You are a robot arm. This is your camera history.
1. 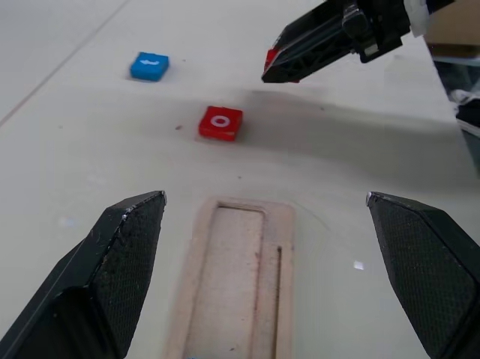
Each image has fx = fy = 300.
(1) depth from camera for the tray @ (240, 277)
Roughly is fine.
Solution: 7 inches
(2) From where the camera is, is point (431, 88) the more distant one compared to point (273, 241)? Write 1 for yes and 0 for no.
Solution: 1
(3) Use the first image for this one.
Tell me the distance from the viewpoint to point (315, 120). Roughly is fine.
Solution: 10 inches
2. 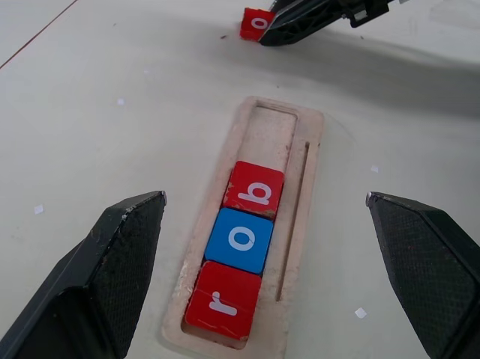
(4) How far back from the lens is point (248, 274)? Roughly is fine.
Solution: 6 inches
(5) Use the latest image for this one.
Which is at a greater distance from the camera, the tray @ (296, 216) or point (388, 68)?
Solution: point (388, 68)
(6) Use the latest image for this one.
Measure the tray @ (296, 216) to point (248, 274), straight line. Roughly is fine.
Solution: 2 inches
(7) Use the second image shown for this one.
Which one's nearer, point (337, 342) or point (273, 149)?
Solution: point (337, 342)
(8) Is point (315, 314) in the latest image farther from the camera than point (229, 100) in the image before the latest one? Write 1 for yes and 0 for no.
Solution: 0
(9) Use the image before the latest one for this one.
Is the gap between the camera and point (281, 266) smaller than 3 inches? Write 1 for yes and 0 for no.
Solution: 0
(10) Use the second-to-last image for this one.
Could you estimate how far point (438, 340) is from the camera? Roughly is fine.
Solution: 3 inches
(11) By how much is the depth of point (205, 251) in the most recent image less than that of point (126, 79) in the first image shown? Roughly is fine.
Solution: 5 inches
